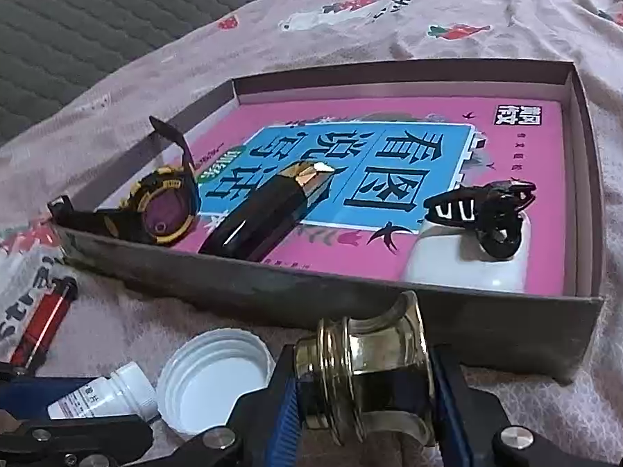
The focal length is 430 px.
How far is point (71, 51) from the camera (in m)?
0.581
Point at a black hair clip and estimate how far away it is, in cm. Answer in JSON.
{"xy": [487, 210], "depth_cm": 13.6}
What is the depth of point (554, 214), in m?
0.181
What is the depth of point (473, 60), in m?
0.284
